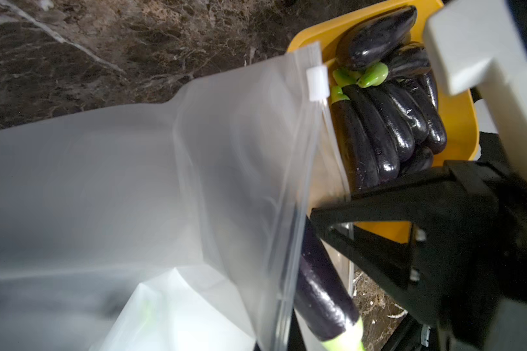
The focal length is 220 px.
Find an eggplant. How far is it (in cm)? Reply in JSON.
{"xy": [372, 39], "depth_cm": 24.9}
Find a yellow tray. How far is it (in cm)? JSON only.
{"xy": [456, 111], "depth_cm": 38.2}
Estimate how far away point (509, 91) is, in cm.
7.2
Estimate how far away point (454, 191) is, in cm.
9.2
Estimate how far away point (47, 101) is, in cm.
16.4
